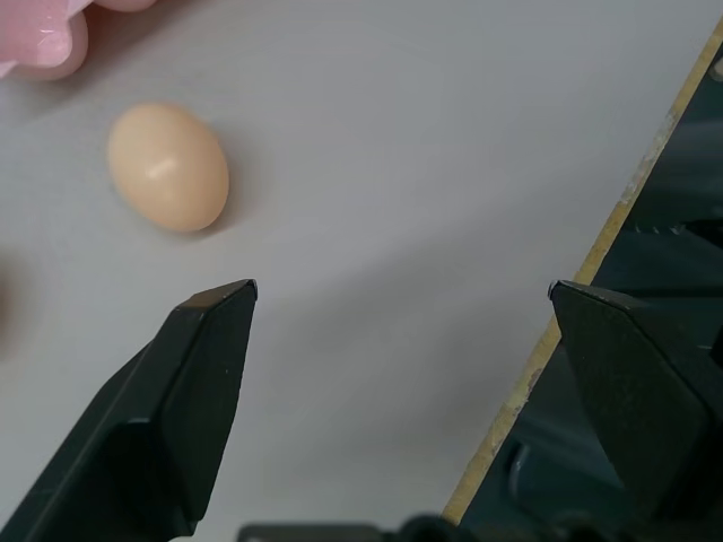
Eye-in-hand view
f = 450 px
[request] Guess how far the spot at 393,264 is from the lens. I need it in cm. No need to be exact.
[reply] About 17 centimeters
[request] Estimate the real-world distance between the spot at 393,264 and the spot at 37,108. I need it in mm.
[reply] About 165 millimeters
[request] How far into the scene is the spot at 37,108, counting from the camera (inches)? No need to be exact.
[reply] About 7 inches
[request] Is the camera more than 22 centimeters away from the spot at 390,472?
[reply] Nope
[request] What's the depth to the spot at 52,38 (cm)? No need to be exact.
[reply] About 17 centimeters
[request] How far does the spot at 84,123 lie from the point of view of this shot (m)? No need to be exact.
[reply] About 0.18 meters
